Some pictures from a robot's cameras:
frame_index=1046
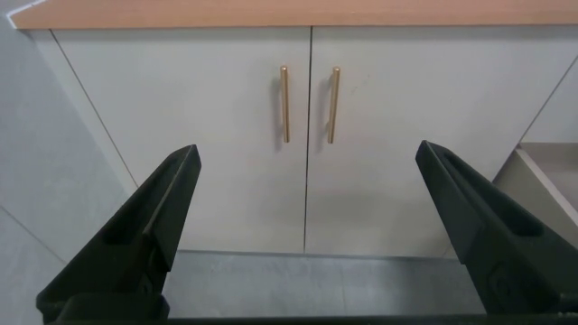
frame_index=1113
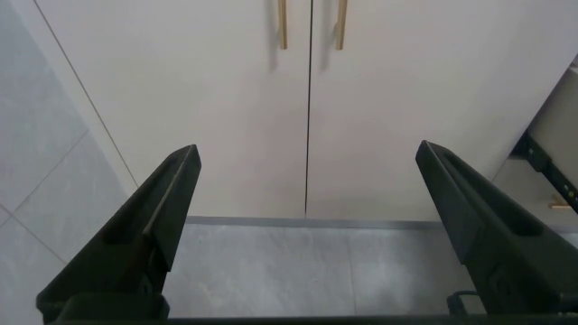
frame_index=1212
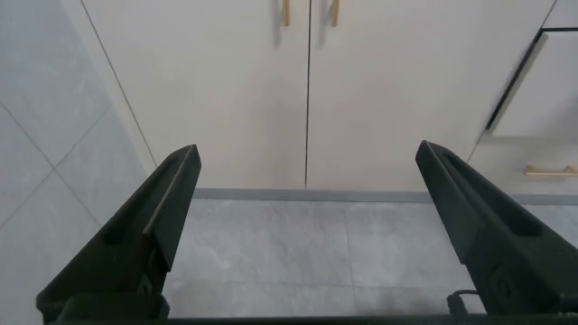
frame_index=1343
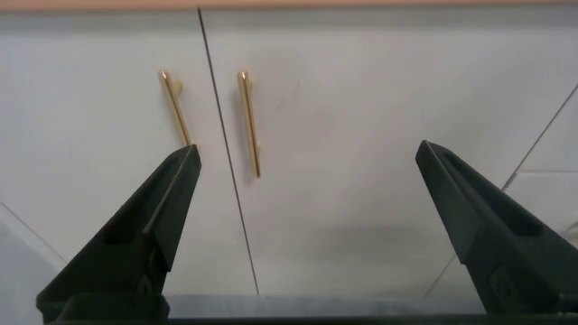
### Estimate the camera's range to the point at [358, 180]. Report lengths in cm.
41.2 cm.

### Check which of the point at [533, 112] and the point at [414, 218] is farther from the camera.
The point at [414, 218].

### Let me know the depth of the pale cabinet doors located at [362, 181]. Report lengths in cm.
41.3 cm.

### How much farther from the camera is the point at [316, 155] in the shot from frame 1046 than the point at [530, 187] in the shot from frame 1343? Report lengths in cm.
17.7 cm.

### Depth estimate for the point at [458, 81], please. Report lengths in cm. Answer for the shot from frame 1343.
30.0 cm.

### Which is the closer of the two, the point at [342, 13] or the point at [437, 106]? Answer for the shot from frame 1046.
The point at [342, 13].

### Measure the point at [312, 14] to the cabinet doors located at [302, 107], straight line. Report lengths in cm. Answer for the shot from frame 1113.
15.7 cm.

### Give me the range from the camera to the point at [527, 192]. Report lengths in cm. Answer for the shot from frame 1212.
81.1 cm.

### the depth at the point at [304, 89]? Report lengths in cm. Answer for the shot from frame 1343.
31.2 cm.

